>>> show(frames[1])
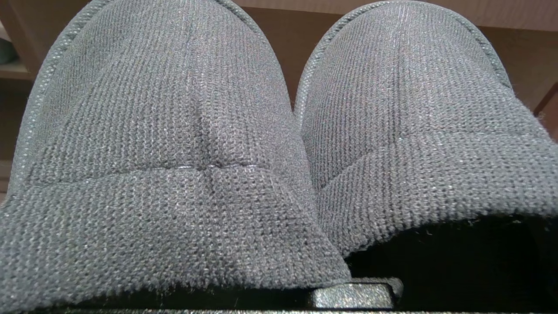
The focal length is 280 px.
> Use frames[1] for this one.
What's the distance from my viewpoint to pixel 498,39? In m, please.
About 0.574 m.
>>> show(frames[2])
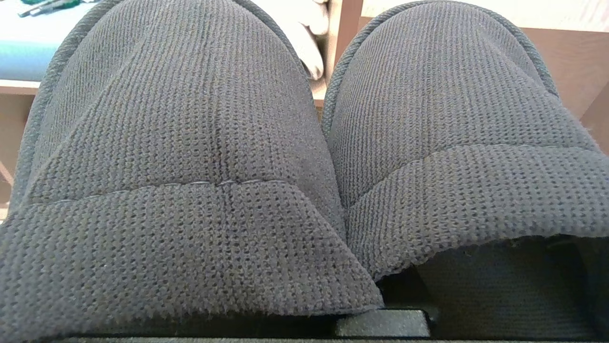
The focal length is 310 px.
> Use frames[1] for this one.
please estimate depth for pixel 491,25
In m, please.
Looks like 0.562 m.
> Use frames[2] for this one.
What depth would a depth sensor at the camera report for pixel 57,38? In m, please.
That's 0.591 m.
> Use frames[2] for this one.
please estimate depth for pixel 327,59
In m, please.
About 0.685 m.
